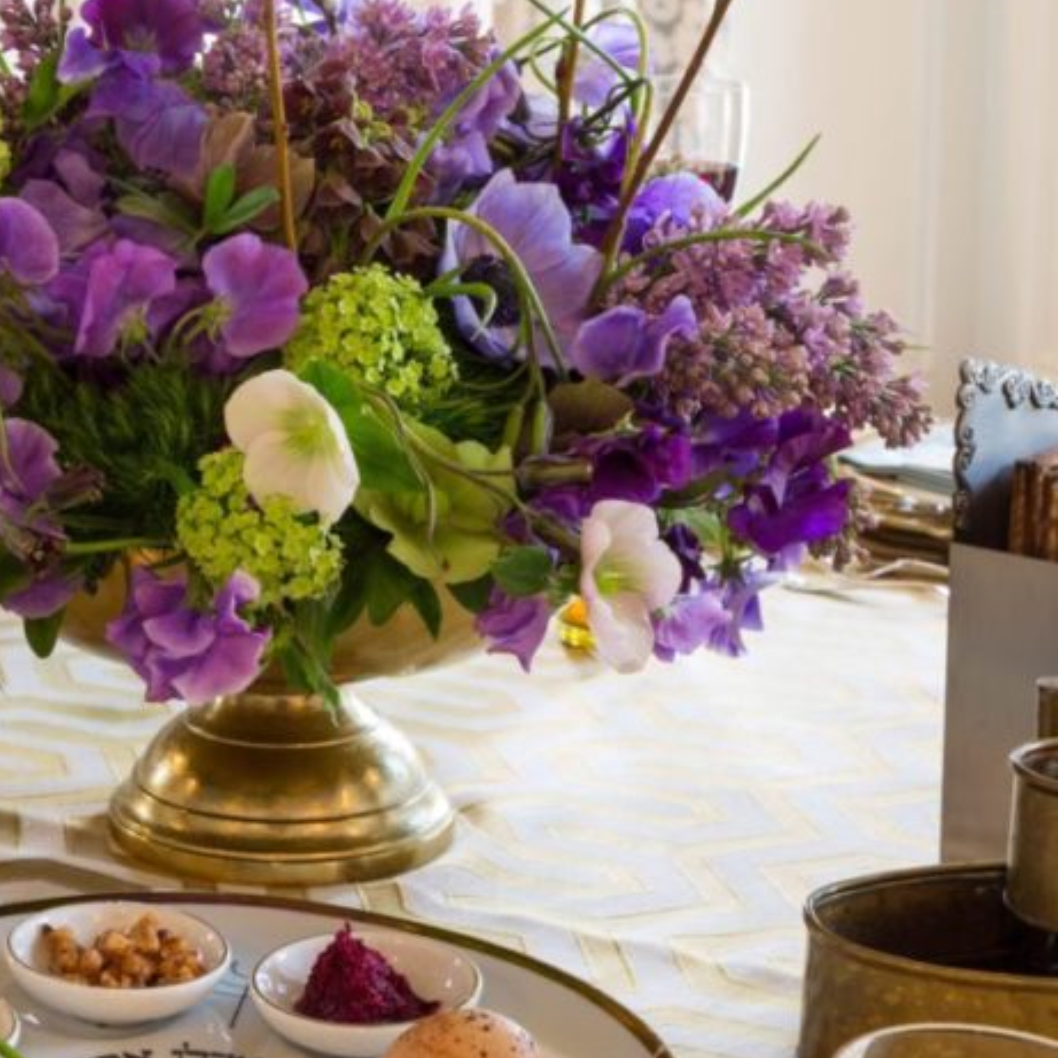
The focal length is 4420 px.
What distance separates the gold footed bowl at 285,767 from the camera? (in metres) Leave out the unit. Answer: 1.61
